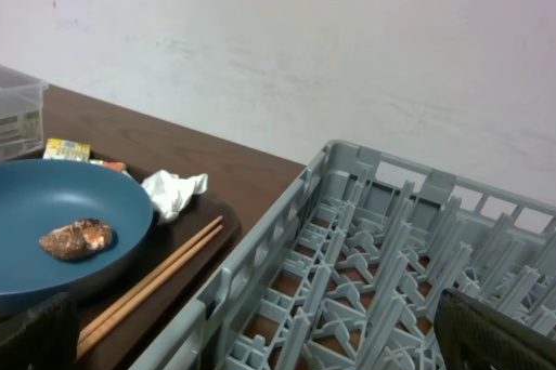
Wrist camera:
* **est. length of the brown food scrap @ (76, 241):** 59 millimetres
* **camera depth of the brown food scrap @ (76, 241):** 315 millimetres
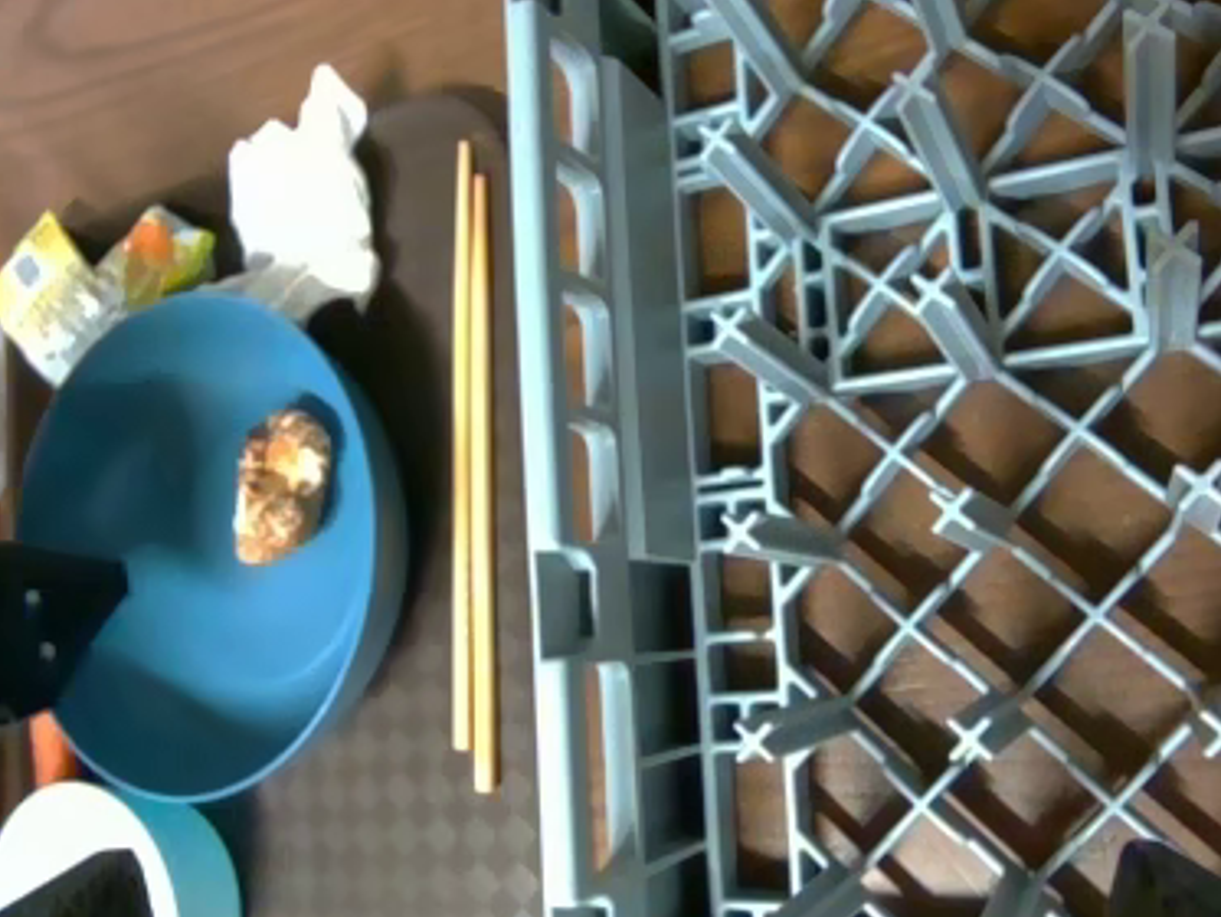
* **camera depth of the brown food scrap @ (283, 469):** 431 millimetres
